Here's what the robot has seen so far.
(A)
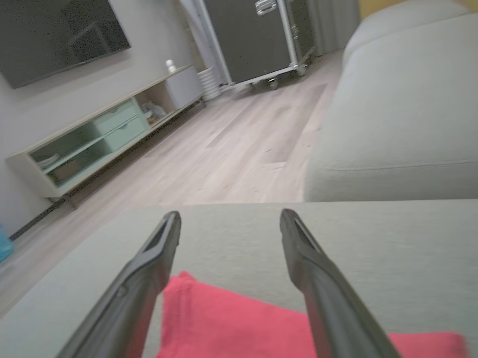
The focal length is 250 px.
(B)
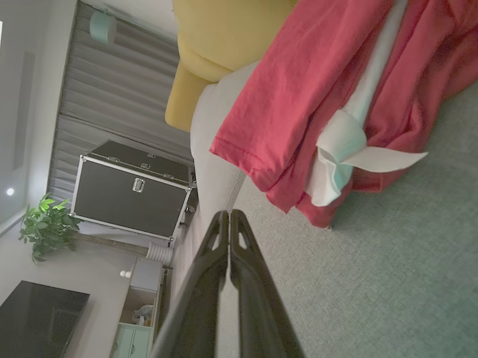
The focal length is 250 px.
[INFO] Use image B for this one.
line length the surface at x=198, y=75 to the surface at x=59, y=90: 210 cm.
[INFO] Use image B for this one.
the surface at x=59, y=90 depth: 313 cm.
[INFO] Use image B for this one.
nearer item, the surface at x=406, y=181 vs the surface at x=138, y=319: The surface at x=406, y=181.
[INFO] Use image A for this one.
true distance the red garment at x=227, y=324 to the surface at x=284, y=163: 110 cm.
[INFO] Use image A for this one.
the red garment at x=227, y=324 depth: 17 cm.
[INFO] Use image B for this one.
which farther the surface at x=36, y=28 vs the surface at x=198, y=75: The surface at x=36, y=28.
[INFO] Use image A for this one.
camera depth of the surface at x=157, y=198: 141 cm.
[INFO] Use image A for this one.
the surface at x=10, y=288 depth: 114 cm.
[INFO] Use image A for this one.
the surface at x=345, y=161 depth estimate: 46 cm.
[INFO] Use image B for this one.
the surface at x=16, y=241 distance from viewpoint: 290 cm.
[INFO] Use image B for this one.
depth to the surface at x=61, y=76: 309 cm.
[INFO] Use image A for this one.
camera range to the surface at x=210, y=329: 17 cm.
